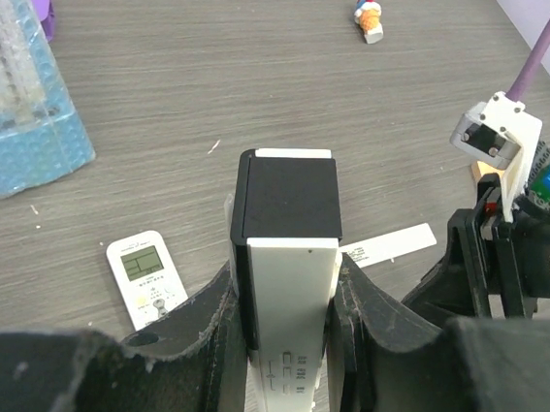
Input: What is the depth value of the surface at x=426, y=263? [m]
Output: Maybe 0.486 metres.
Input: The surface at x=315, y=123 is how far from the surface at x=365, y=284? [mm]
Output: Looks like 450 millimetres.
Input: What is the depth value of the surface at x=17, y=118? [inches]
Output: The depth is 13.5 inches.
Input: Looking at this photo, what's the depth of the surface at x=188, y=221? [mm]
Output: Approximately 431 millimetres.
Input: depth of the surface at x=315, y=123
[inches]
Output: 21.1 inches.
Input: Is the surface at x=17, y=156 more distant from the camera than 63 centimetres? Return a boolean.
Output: False
